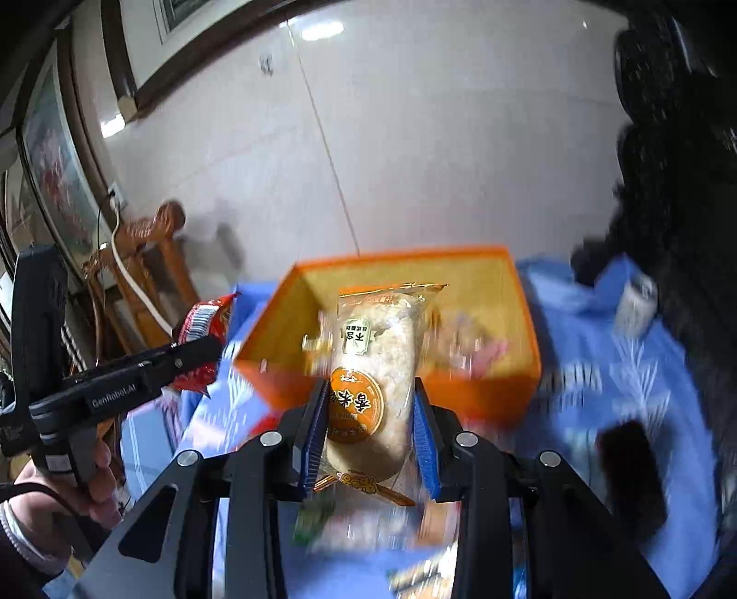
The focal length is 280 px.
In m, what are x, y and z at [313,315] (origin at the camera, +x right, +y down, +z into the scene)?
(-0.100, 0.003, 0.496)

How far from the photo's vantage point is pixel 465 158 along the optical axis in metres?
0.371

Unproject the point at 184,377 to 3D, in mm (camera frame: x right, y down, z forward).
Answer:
(-128, 44, 162)

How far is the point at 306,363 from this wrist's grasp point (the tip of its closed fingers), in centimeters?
34.2

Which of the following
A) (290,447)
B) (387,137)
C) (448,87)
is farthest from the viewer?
(387,137)

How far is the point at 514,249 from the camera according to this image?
45.2 centimetres

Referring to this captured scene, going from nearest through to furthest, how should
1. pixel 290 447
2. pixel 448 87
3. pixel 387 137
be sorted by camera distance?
pixel 290 447 < pixel 448 87 < pixel 387 137

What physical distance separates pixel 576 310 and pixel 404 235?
31.9cm

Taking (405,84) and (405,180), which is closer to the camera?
(405,84)

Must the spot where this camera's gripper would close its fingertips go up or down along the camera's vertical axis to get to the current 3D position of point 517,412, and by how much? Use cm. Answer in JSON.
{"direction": "down", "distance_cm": 7.0}

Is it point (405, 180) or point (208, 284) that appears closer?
point (405, 180)

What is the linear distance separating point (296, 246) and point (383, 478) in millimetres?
521

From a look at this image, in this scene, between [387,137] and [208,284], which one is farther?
[208,284]

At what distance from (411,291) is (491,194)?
373 millimetres

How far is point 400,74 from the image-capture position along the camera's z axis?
299 millimetres

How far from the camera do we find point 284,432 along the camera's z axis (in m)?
0.084

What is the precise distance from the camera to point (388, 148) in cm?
38.6

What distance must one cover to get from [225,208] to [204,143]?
0.155 metres

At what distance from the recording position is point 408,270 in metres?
0.430

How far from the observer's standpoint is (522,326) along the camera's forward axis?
289 millimetres

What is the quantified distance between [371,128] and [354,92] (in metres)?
0.066

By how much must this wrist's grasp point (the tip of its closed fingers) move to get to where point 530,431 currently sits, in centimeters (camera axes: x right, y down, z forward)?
(18.9, 10.4, 14.7)

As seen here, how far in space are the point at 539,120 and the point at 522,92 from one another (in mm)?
49

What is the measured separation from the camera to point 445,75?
0.285 m

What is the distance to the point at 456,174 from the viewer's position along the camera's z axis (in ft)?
1.287

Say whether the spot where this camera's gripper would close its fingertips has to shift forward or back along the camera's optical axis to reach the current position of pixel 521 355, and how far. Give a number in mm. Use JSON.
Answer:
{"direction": "forward", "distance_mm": 159}

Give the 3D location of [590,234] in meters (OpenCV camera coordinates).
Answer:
(0.398, -0.143, 0.383)
